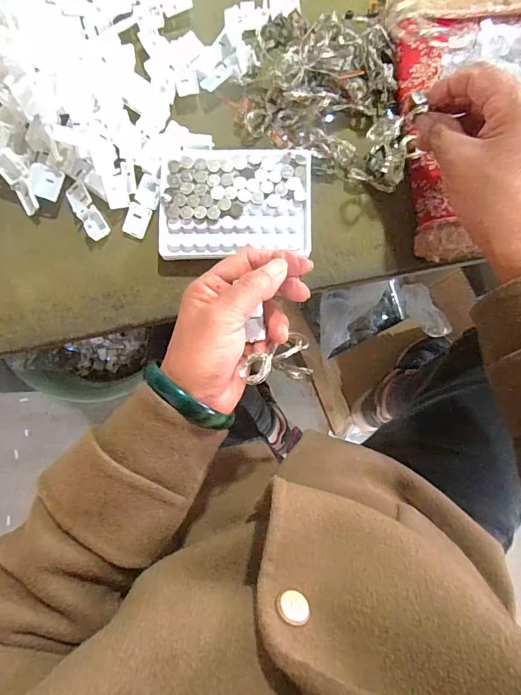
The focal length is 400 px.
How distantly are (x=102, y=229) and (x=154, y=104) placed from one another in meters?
0.12

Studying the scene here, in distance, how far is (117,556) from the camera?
0.25 metres

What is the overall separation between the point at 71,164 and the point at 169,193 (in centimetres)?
10.0

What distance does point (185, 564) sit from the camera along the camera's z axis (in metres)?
0.25

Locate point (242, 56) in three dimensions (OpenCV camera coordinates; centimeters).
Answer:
(-1.6, -25.6, 34.8)

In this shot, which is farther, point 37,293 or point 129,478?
point 37,293

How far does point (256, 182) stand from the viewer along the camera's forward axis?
13.33 inches

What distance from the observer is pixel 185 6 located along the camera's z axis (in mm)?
368

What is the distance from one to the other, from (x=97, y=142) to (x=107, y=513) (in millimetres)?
305

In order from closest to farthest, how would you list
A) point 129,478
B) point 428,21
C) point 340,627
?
point 340,627
point 129,478
point 428,21

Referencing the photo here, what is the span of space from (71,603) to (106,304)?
223 millimetres

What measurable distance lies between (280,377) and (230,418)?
0.73 meters

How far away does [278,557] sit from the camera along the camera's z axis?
0.20m

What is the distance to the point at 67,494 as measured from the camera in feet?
0.82

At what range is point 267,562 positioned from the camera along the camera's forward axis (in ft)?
0.66

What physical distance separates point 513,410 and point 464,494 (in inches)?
7.09

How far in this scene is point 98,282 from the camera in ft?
1.15

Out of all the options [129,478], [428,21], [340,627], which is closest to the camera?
[340,627]

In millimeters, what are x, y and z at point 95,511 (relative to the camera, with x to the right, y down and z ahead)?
(-102, 101, 244)

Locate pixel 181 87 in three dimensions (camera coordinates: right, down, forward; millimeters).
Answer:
(-72, -236, 359)

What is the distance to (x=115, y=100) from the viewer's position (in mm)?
343

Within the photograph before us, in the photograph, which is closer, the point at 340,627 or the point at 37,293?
the point at 340,627

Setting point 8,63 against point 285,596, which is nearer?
point 285,596
